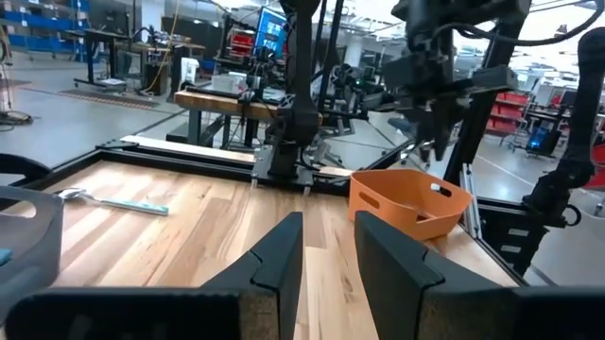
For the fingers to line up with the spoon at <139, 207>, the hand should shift 26.2 centimetres to the left.
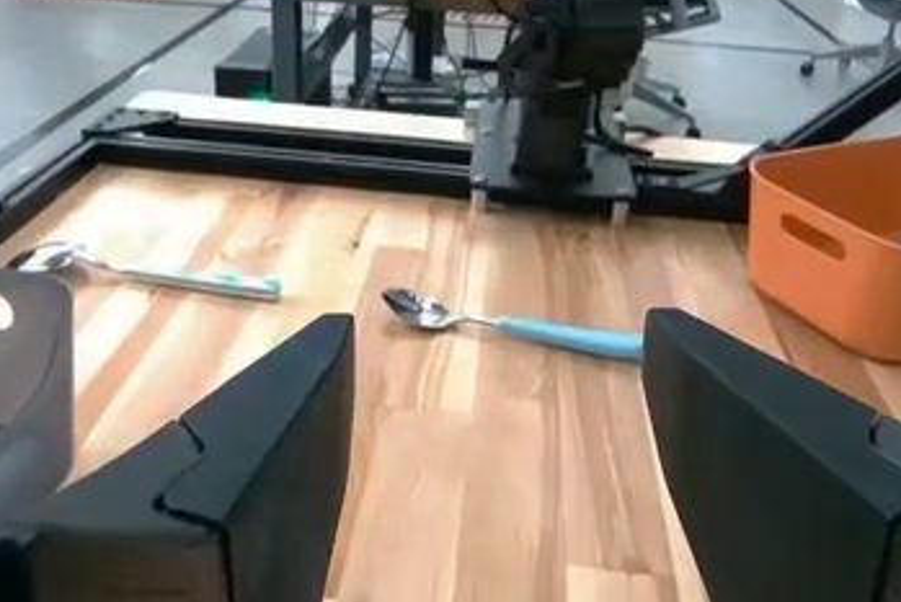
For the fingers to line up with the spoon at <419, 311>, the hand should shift 2.0 centimetres to the left.
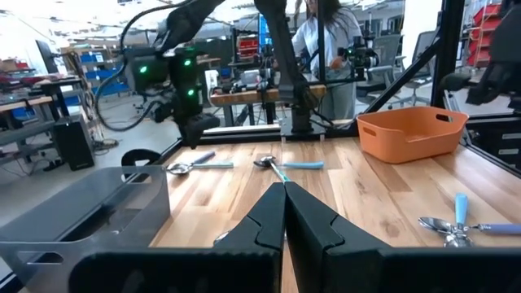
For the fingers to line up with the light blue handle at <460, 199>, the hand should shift 28.4 centimetres to the right.
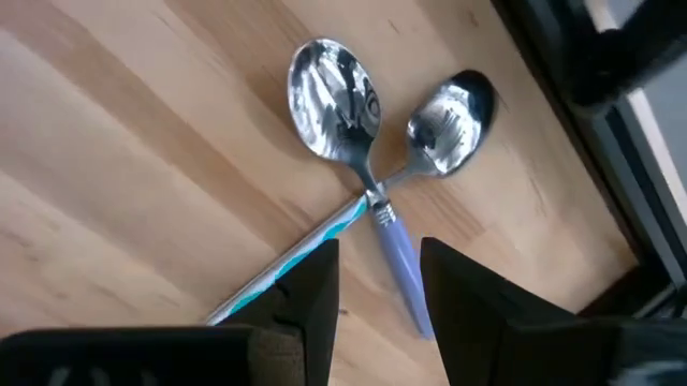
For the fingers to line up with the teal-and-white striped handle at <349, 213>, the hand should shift 1.1 centimetres to the left.
